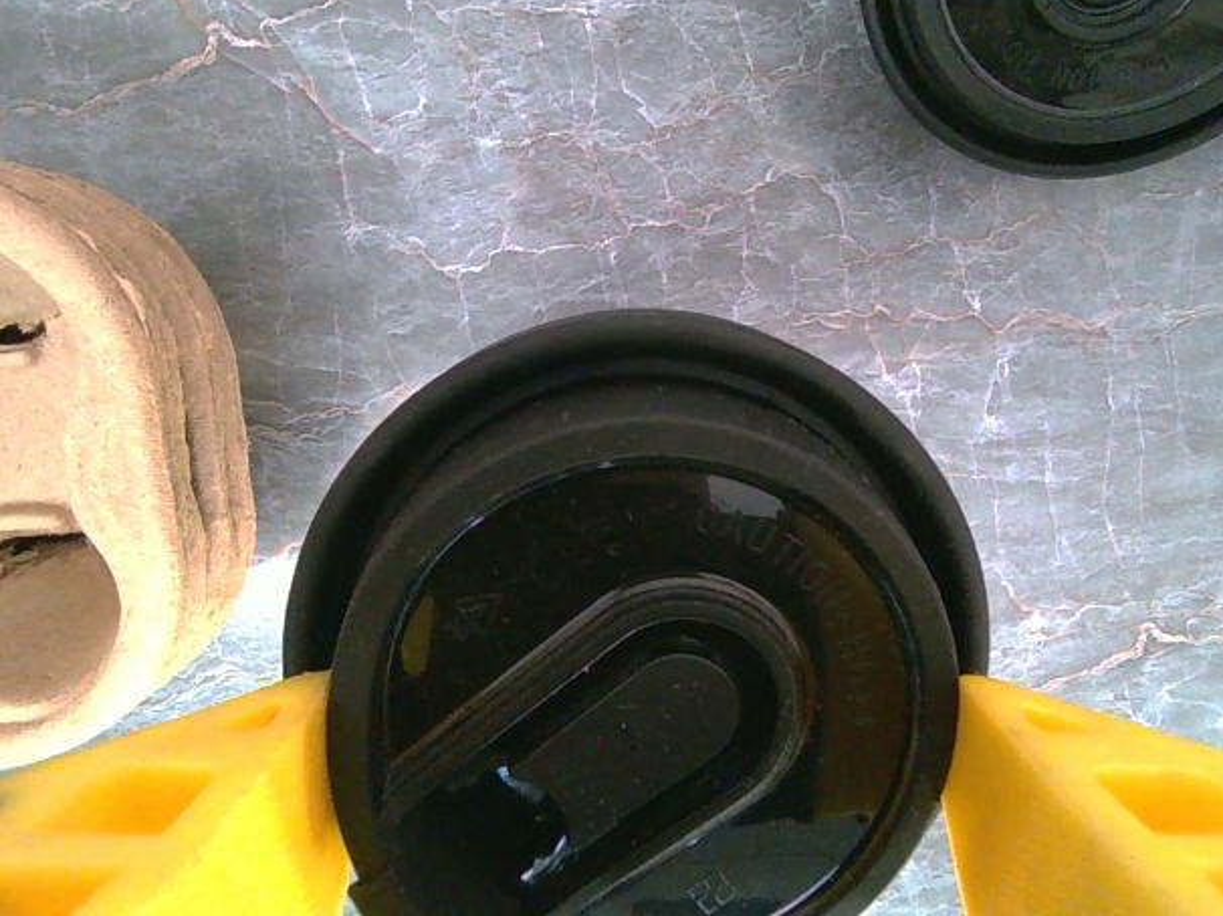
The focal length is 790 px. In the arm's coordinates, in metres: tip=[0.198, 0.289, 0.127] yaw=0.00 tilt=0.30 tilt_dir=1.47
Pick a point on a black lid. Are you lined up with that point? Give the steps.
Black lid: pixel (638, 602)
Where the gripper would land: (657, 721)
Error right in the picture ≈ -0.002 m
Error up in the picture ≈ 0.019 m
Picture right, in the arm's axes = (cos(yaw), sin(yaw)) = (cos(0.00), sin(0.00)) = (1.000, 0.000)
Picture up, in the arm's axes = (-sin(yaw), cos(yaw)) = (0.000, 1.000)
Move = error right × picture right + error up × picture up = -0.002 × (1.000, 0.000) + 0.019 × (0.000, 1.000) = (-0.002, 0.019) m
New position = tip + move = (0.198, 0.289) + (-0.002, 0.019) = (0.196, 0.308) m
Distance to move = √((-0.002)² + 0.019²) = 0.019 m
Lined up (within 0.02 m)? 0.019 < 0.02, so yes
